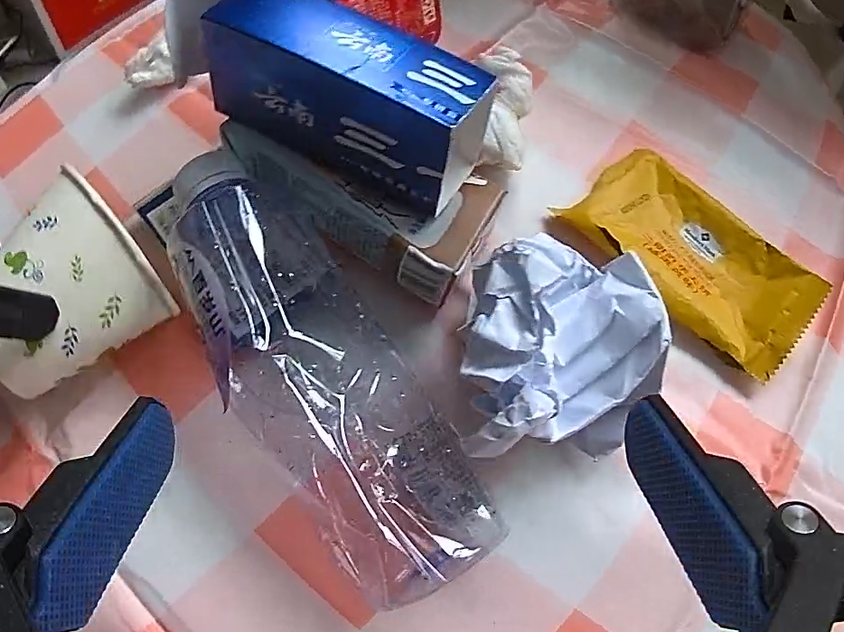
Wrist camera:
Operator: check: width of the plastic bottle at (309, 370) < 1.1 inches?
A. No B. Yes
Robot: A
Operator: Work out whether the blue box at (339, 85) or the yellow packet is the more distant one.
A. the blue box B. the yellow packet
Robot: B
